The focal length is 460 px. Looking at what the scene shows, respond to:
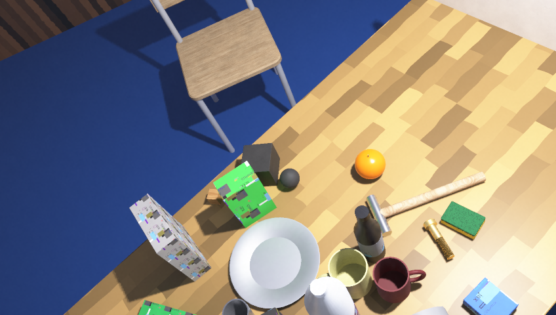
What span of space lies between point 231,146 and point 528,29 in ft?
4.674

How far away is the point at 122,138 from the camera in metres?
2.662

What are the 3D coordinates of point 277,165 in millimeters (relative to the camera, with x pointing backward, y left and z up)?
(-1357, 1, -22)

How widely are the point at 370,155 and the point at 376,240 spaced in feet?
0.870

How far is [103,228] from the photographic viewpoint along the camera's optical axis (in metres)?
2.355

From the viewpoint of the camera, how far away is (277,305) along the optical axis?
113.8 cm

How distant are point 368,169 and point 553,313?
97.4cm

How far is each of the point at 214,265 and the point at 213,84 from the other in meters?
0.977

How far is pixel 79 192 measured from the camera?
2.532 meters

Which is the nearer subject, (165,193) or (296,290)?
(296,290)

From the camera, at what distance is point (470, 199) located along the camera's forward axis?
45.74 inches

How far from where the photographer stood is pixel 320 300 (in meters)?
0.846

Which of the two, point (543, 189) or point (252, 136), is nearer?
point (543, 189)

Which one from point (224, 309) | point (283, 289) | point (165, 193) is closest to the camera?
point (224, 309)

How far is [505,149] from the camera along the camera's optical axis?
47.49 inches

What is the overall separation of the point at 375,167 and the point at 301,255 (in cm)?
29.9

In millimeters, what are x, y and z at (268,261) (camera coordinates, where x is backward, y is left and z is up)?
(-1219, 25, -273)

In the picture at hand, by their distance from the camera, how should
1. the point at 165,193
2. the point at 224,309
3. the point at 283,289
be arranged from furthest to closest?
1. the point at 165,193
2. the point at 283,289
3. the point at 224,309

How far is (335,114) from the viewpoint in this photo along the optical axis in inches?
55.78

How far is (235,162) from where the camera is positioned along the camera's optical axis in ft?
4.678

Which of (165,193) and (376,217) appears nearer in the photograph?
(376,217)

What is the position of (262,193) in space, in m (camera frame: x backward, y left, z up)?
(-1.220, 0.040, -0.096)

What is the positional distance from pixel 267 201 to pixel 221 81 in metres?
0.906
